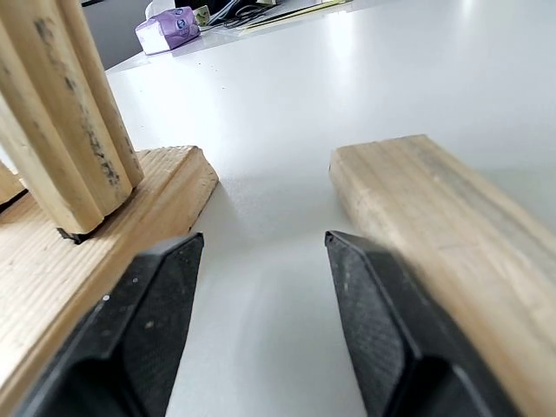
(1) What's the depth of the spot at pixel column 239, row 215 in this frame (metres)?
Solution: 0.138 metres
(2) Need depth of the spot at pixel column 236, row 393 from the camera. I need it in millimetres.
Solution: 78 millimetres
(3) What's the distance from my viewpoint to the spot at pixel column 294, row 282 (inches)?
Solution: 4.0 inches
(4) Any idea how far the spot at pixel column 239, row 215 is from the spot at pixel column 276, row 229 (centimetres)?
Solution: 2.5 centimetres
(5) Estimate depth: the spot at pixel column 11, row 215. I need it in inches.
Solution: 5.4 inches
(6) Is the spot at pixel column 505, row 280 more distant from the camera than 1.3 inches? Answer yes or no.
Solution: yes
